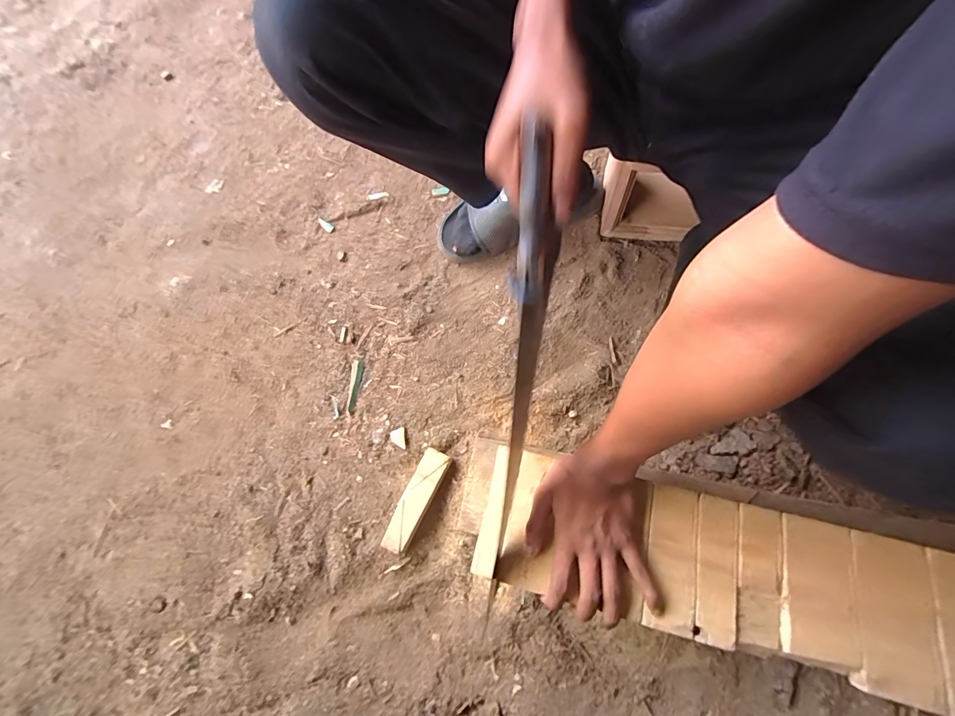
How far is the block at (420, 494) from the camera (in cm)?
50.5
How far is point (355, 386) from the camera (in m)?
0.576
